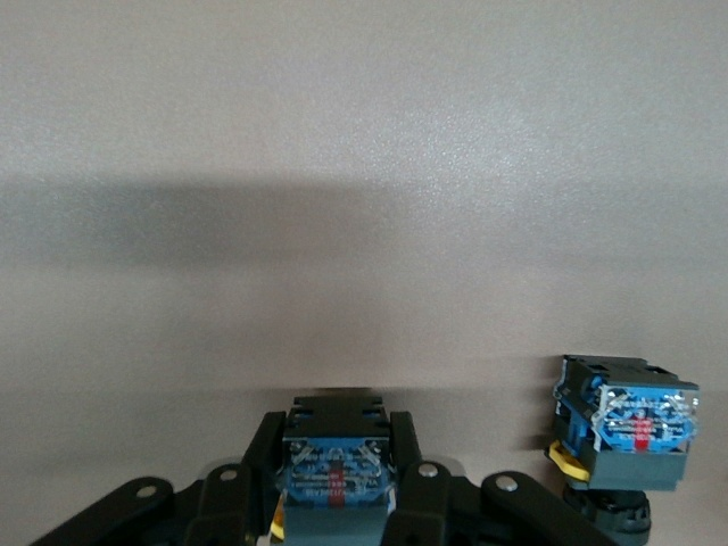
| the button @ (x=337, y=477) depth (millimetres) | 134 |
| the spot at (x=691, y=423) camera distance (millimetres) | 143 |
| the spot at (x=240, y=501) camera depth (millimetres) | 103 |
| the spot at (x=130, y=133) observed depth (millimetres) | 144 |
